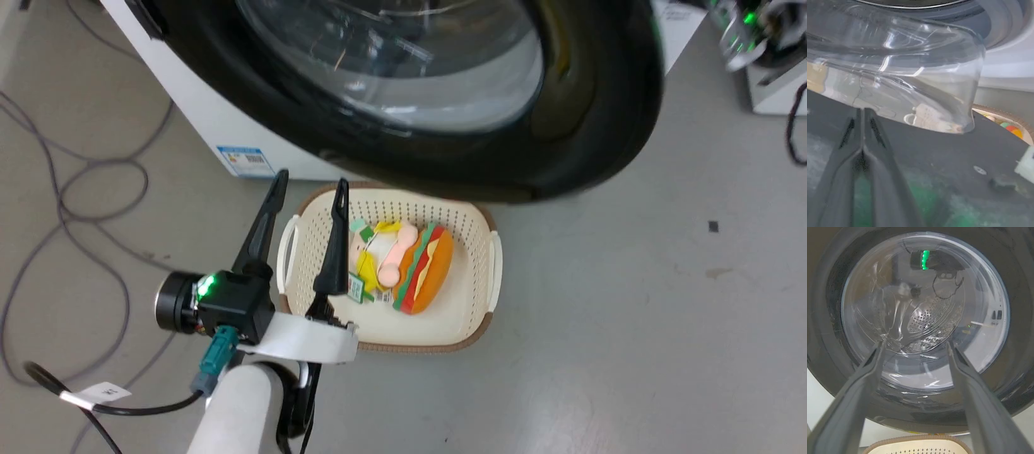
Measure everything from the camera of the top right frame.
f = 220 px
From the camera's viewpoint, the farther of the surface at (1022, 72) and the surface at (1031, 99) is the surface at (1031, 99).
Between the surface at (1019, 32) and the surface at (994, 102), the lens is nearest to the surface at (1019, 32).
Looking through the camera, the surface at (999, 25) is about 24.4 centimeters away.
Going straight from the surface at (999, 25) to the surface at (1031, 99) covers 42.5 centimeters.
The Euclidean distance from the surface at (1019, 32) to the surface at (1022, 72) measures 12.8 centimeters.
